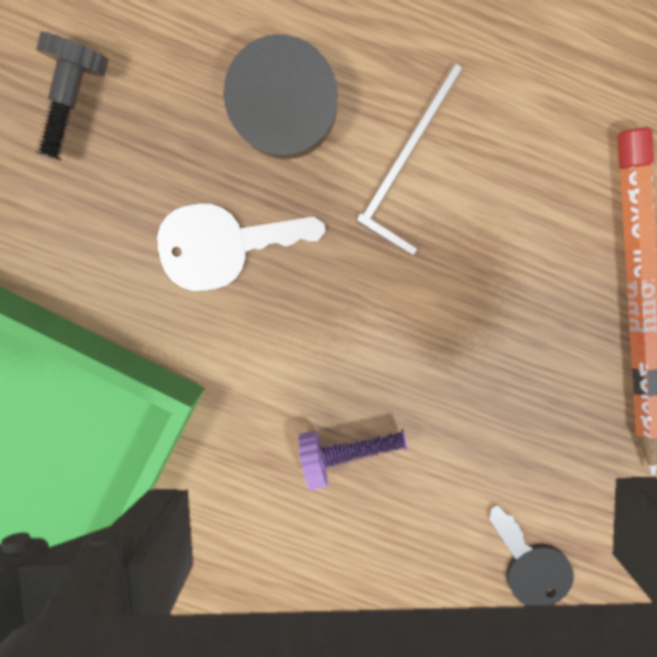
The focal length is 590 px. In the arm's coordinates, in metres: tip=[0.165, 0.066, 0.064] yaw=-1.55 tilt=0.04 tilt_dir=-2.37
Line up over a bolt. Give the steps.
Bolt: at (340, 455)
Going straight down, the gripper lands at: (375, 406)
Error right in the picture ≈ -0.013 m
Error up in the picture ≈ -0.013 m
Picture right, in the arm's axes = (cos(yaw), sin(yaw)) = (cos(-1.55), sin(-1.55)) = (0.021, -1.000)
Picture up, in the arm's axes = (-sin(yaw), cos(yaw)) = (1.000, 0.021)
Move = error right * picture right + error up * picture up = -0.013 * (0.021, -1.000) + (-0.013) * (1.000, 0.021) = (-0.013, 0.013) m
New position = tip + move = (0.165, 0.066) + (-0.013, 0.013) = (0.152, 0.079) m
Distance to move = sqrt((-0.013)^2 + 0.013^2) = 0.018 m
Lined up already (within 0.02 m)? 0.018 < 0.02, so yes
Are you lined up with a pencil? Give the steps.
Pencil: at (642, 288)
Going straight down, the gripper lands at: (375, 406)
Error right in the picture ≈ 0.089 m
Error up in the picture ≈ 0.040 m
Picture right, in the arm's axes = (cos(yaw), sin(yaw)) = (cos(-1.55), sin(-1.55)) = (0.021, -1.000)
Picture up, in the arm's axes = (-sin(yaw), cos(yaw)) = (1.000, 0.021)
Move = error right * picture right + error up * picture up = 0.089 * (0.021, -1.000) + 0.040 * (1.000, 0.021) = (0.042, -0.088) m
New position = tip + move = (0.165, 0.066) + (0.042, -0.088) = (0.207, -0.022) m
Distance to move = sqrt(0.042^2 + (-0.088)^2) = 0.098 m
Lined up (within 0.02 m)? 0.098 >= 0.02, so no
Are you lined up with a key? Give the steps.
Key: at (219, 244)
Going straight down, the gripper lands at: (375, 406)
Error right in the picture ≈ -0.051 m
Error up in the picture ≈ 0.059 m
Picture right, in the arm's axes = (cos(yaw), sin(yaw)) = (cos(-1.55), sin(-1.55)) = (0.021, -1.000)
Picture up, in the arm's axes = (-sin(yaw), cos(yaw)) = (1.000, 0.021)
Move = error right * picture right + error up * picture up = -0.051 * (0.021, -1.000) + 0.059 * (1.000, 0.021) = (0.058, 0.052) m
New position = tip + move = (0.165, 0.066) + (0.058, 0.052) = (0.223, 0.118) m
Distance to move = sqrt(0.058^2 + 0.052^2) = 0.078 m
Lined up (within 0.02 m)? 0.078 >= 0.02, so no
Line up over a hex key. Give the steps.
Hex key: at (401, 162)
Going straight down, the gripper lands at: (375, 406)
Error right in the picture ≈ 0.010 m
Error up in the picture ≈ 0.083 m
Picture right, in the arm's axes = (cos(yaw), sin(yaw)) = (cos(-1.55), sin(-1.55)) = (0.021, -1.000)
Picture up, in the arm's axes = (-sin(yaw), cos(yaw)) = (1.000, 0.021)
Move = error right * picture right + error up * picture up = 0.010 * (0.021, -1.000) + 0.083 * (1.000, 0.021) = (0.083, -0.008) m
New position = tip + move = (0.165, 0.066) + (0.083, -0.008) = (0.248, 0.058) m
Distance to move = sqrt(0.083^2 + (-0.008)^2) = 0.083 m
Lined up already (within 0.02 m)? 0.083 >= 0.02, so no
